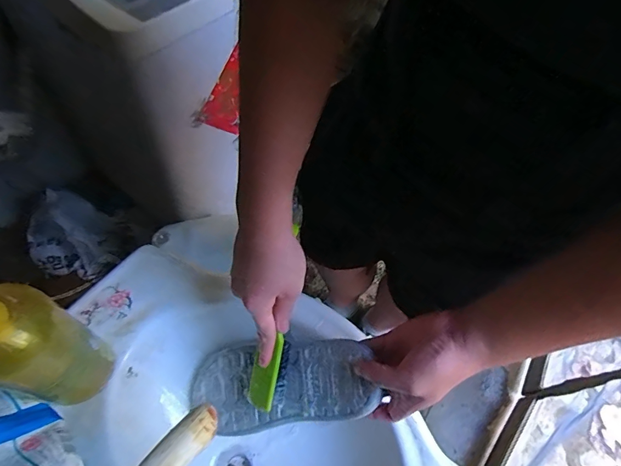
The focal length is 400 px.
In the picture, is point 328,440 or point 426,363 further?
point 328,440

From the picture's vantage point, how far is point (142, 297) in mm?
545

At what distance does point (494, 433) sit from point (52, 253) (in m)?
1.393

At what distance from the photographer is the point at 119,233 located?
129.5cm

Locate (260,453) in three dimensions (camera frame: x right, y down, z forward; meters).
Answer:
(-0.070, 0.309, 0.562)

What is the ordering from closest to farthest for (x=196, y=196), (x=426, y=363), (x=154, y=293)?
(x=426, y=363) < (x=154, y=293) < (x=196, y=196)

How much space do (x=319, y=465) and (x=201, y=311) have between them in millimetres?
263

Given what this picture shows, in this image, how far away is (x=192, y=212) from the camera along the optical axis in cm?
113.1

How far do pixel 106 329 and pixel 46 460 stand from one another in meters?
0.162

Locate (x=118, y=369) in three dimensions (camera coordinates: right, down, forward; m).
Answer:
(-0.241, 0.171, 0.502)

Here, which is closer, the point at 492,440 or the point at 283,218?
the point at 283,218

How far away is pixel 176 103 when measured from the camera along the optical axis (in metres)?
0.822

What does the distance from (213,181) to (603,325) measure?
955 millimetres

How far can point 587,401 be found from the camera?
122.1 cm

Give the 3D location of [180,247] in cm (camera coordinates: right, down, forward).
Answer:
(-30.6, 3.4, 93.9)

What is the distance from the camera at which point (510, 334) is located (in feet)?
1.200

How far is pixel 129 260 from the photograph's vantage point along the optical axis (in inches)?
22.22

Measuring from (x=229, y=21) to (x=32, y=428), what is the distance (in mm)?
740

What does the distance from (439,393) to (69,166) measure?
1.317 meters

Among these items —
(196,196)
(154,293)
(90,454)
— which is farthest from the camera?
(196,196)

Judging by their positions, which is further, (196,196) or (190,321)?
(196,196)

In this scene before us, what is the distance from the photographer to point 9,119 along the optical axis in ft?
2.887

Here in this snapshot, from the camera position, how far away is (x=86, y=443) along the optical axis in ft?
1.467
